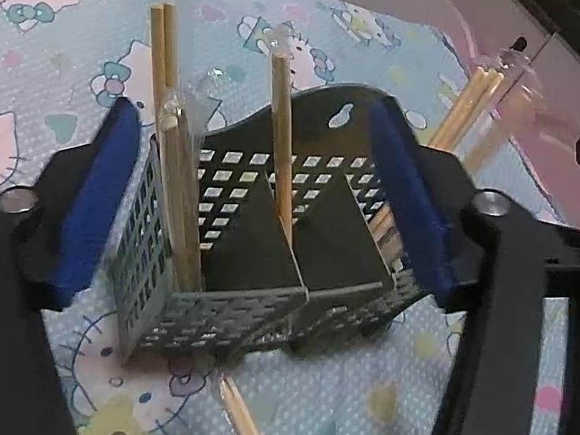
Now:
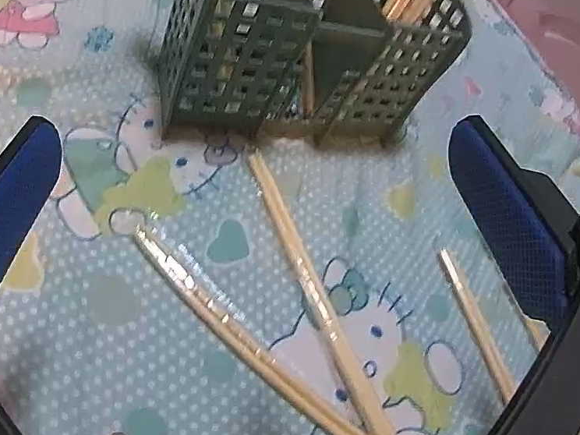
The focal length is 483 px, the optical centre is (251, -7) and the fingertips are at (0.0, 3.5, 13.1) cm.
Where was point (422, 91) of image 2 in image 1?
[417, 298]
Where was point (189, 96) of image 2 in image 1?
[152, 339]
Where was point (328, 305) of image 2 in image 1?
out of view
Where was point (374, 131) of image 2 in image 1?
[357, 326]
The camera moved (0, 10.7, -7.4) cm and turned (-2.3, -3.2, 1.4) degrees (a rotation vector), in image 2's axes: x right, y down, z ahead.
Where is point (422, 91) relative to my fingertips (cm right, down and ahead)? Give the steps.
Match in image 1: (417, 298)
Lens distortion: too large to triangulate
Depth by eye ~ 31.6 cm
Right of the camera ~ 11.9 cm
Down from the camera ~ 6.8 cm
Offset = (right, down, depth) - fingertips = (11.9, 6.8, 31.6) - (0.0, 3.5, 13.1) = (11.9, 3.3, 18.5) cm
Would closing now pinch that exact spot? no
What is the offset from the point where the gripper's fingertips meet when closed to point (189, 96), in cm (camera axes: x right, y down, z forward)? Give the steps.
Match in image 1: (152, 339)
Lens distortion: too large to triangulate
Depth by eye ~ 27.4 cm
Right of the camera ~ -3.6 cm
Down from the camera ~ 6.0 cm
Offset = (right, down, depth) - fingertips = (-3.6, 6.0, 27.4) - (0.0, 3.5, 13.1) = (-3.6, 2.5, 14.3) cm
Would closing now pinch that exact spot? no
